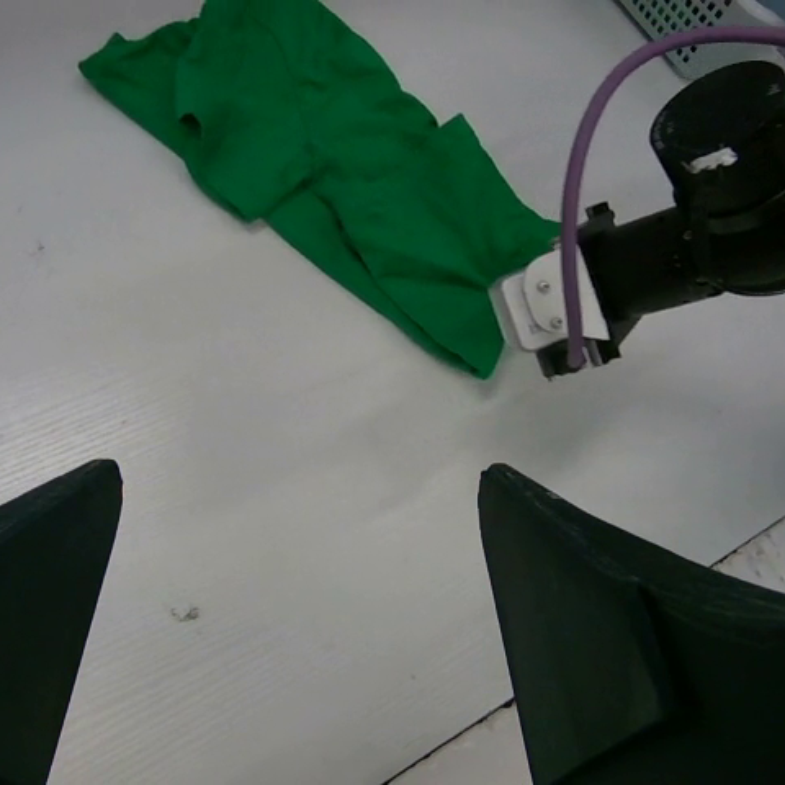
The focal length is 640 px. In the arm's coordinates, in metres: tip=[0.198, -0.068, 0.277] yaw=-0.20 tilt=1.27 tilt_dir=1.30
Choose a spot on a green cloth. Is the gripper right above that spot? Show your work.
Green cloth: pixel (290, 121)
Where the gripper would land: (215, 588)
Offset right in the picture ≈ 0.034 m
Offset up in the picture ≈ 0.361 m
Picture right, in the arm's axes = (cos(yaw), sin(yaw)) = (cos(-0.20), sin(-0.20)) = (0.980, -0.199)
Picture up, in the arm's axes = (-sin(yaw), cos(yaw)) = (0.199, 0.980)
Move = offset right × picture right + offset up × picture up = 0.034 × (0.980, -0.199) + 0.361 × (0.199, 0.980) = (0.105, 0.347) m
Goal = tip + move = (0.198, -0.068) + (0.105, 0.347) = (0.303, 0.279) m
Distance to move = √(0.105² + 0.347²) = 0.363 m
Lined up (within 0.02 m)? 0.363 ≥ 0.02, so no
